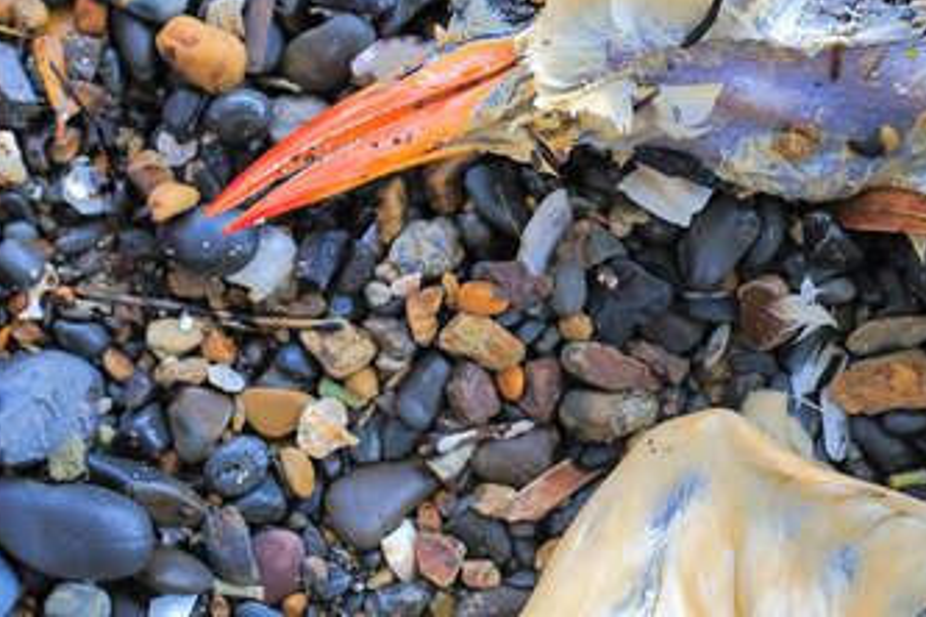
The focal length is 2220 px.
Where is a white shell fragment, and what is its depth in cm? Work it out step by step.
Position in the image: (665, 195)
Edges: (621, 182), (702, 207)
Apparent size = √((702 − 621)² + (207 − 182)²) = 85 px
Real size ≈ 1.4 cm
Depth = focal length × real size ÷ apparent size = 2220 × 1.4 ÷ 85 = 36.6 cm
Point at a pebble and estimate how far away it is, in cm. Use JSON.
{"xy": [70, 529], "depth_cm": 34.9}
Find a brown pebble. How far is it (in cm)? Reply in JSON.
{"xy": [891, 384], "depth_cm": 36.0}
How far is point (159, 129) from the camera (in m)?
0.37
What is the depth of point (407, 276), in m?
0.37
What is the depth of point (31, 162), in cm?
37.1
